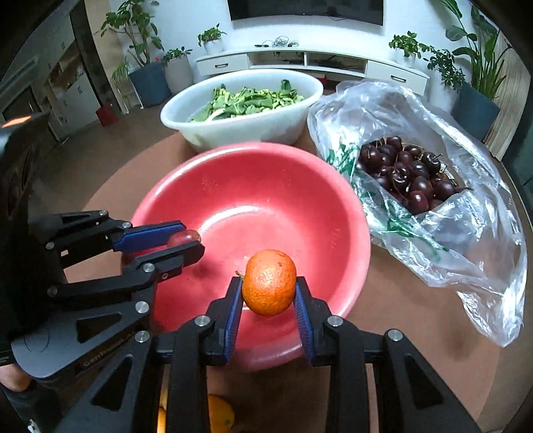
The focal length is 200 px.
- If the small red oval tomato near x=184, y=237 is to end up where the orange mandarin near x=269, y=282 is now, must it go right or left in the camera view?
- Right.
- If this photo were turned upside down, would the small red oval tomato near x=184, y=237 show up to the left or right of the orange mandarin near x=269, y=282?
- Right.
